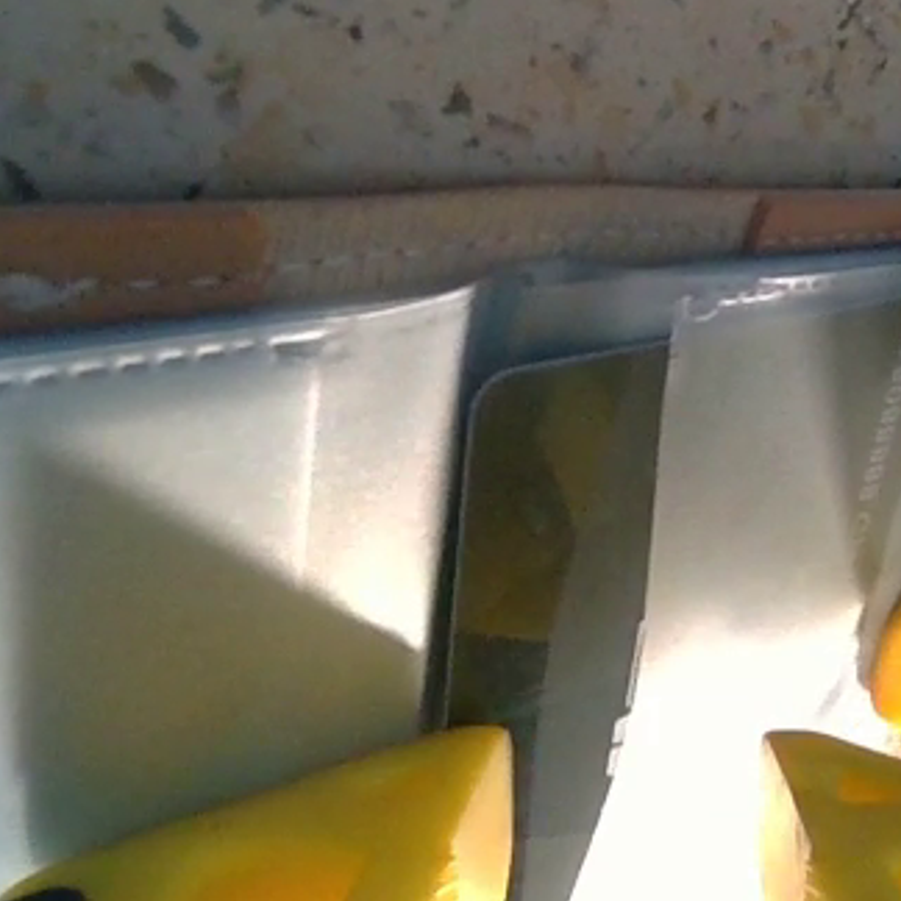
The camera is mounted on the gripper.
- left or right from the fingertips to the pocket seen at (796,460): Right.
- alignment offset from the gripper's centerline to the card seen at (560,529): Left: 6 mm and up: 22 mm.
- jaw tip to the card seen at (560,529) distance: 24 mm.
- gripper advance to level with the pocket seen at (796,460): 24 mm.
